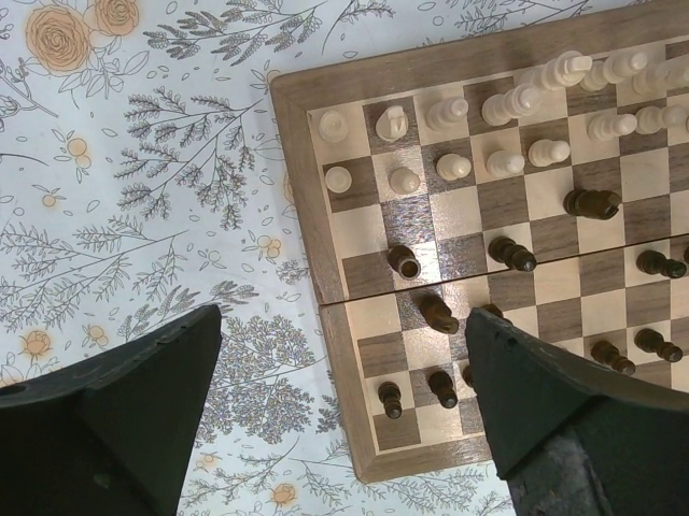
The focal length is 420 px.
(1) Before grasping the varnished board at (577, 301), does the gripper need to go left? True or false?
Solution: False
(2) Would you say the pale pawn at (522, 101) is left or right of the gripper?
Solution: Right, I think.
(3) fingers to the brown chessmen at (604, 352) how far
Solution: Looks like 22.7 cm.
